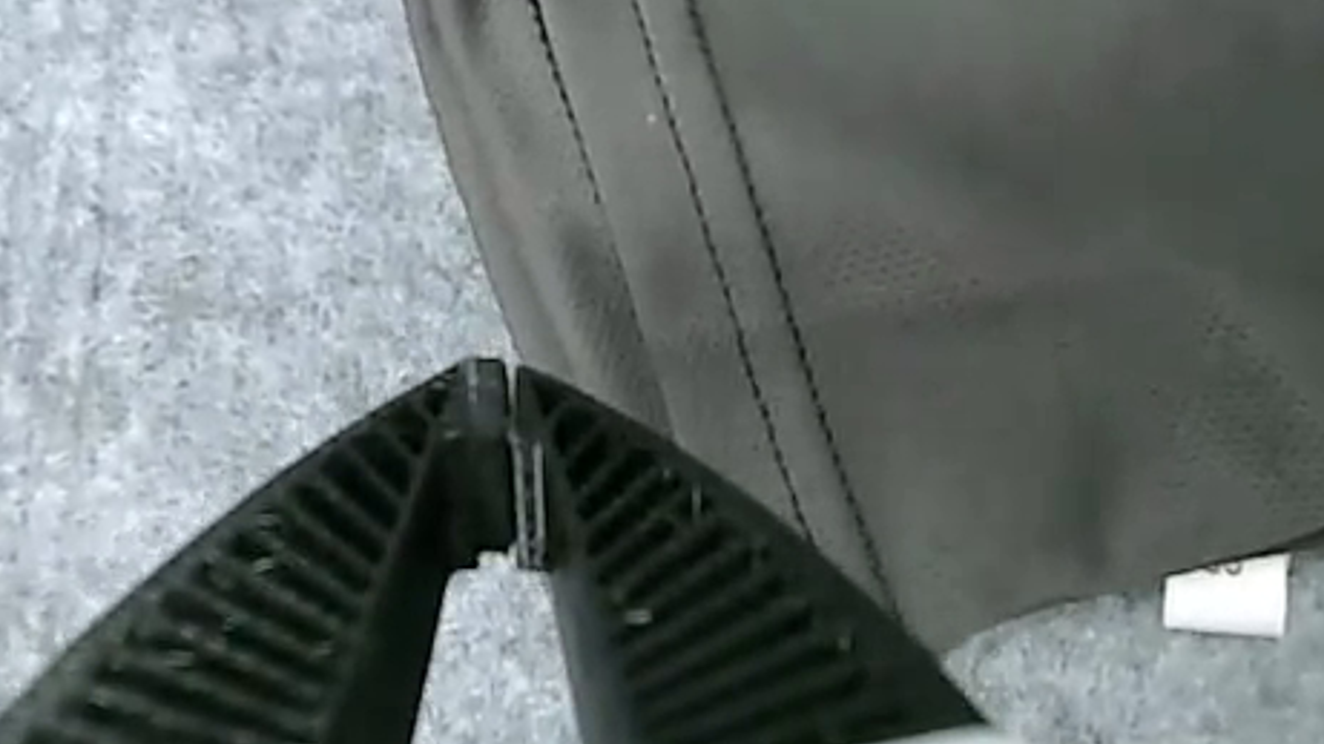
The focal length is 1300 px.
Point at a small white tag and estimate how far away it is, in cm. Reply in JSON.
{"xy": [1233, 593], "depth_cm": 15.4}
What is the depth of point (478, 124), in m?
0.16
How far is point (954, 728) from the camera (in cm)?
8.1
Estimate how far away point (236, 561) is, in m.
0.10
